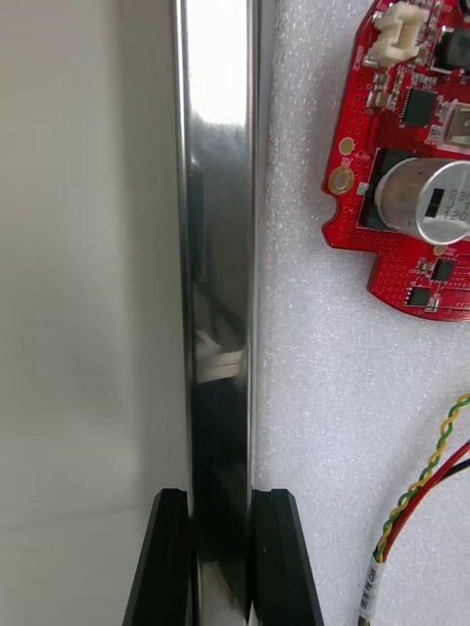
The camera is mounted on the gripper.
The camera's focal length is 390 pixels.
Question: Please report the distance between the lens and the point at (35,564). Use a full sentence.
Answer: Along the camera's viewing axis, the point at (35,564) is 12 cm out.

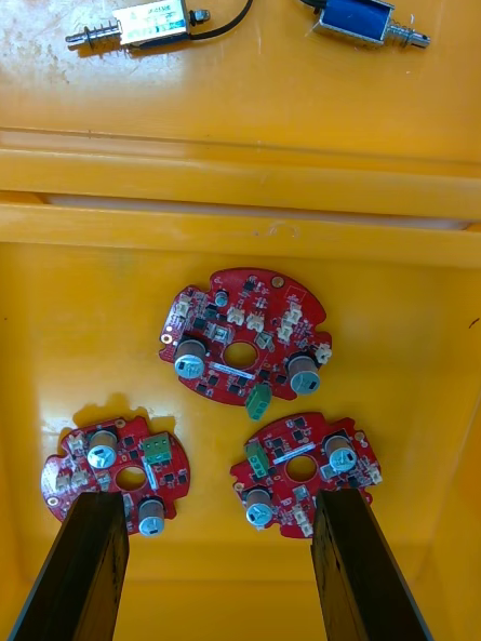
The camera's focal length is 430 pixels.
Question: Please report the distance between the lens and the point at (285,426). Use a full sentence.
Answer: Along the camera's viewing axis, the point at (285,426) is 27 cm out.

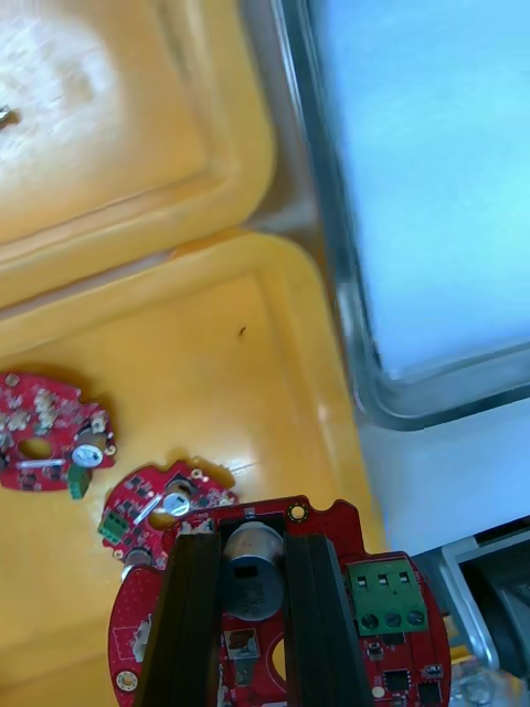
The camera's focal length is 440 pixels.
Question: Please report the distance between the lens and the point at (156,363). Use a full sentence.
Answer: Along the camera's viewing axis, the point at (156,363) is 25 cm out.

